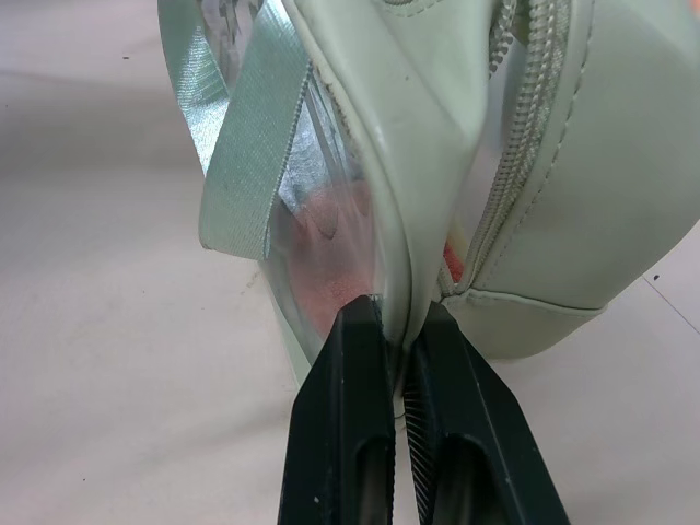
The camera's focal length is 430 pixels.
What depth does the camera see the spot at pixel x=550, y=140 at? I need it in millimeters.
Roughly 74 millimeters.
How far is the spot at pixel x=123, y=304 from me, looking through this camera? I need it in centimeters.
The camera is 20.0 centimeters from the spot at pixel x=123, y=304.
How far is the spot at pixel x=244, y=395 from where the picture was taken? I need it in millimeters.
181 millimeters or so.
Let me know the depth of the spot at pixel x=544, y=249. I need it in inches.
Close to 3.6 inches.
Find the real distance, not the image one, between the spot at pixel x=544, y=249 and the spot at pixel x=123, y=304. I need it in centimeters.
Around 18.3 centimeters.
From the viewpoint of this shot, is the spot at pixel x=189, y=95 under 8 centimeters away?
no
